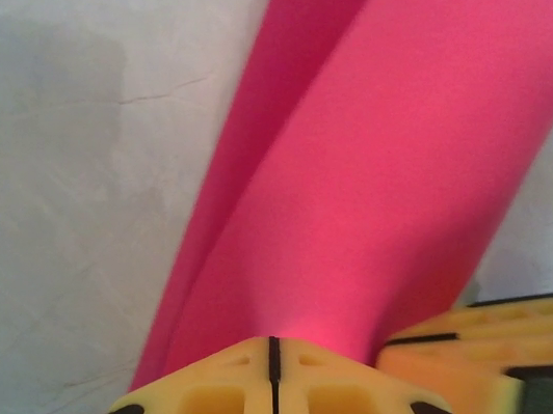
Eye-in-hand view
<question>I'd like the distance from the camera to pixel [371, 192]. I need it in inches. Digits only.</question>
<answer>4.2</answer>
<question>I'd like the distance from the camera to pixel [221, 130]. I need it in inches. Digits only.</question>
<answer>3.3</answer>
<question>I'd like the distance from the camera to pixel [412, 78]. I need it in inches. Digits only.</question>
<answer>3.9</answer>
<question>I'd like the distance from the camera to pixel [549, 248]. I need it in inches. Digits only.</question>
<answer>6.3</answer>
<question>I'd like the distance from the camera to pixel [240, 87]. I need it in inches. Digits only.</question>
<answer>3.3</answer>
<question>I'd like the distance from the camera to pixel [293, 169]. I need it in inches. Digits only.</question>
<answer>3.7</answer>
